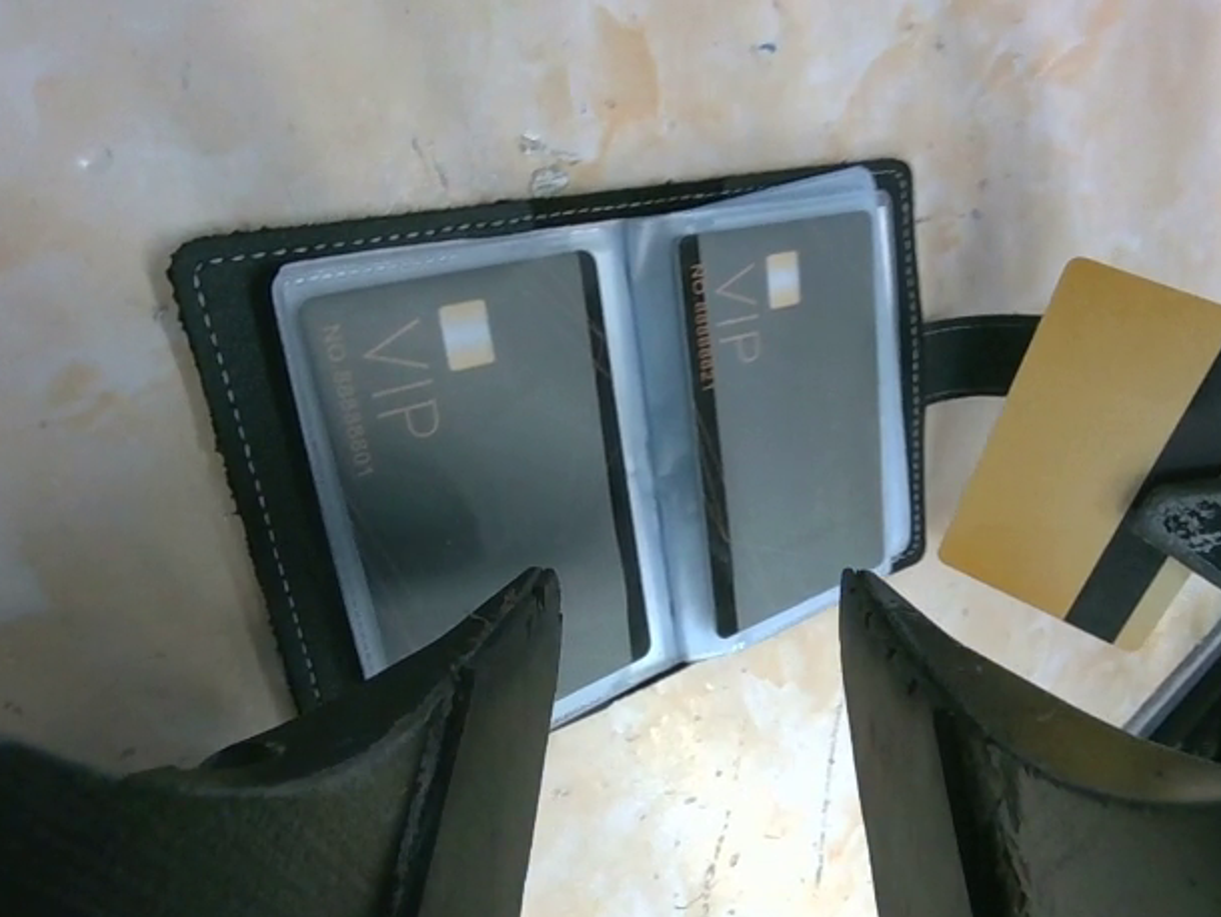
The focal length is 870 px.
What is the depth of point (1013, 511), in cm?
20.9
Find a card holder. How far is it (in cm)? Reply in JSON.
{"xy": [561, 415], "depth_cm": 16.1}
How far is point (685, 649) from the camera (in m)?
0.190
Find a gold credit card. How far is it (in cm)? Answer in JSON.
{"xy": [1161, 389], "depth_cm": 18.4}
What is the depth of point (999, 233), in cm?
23.3
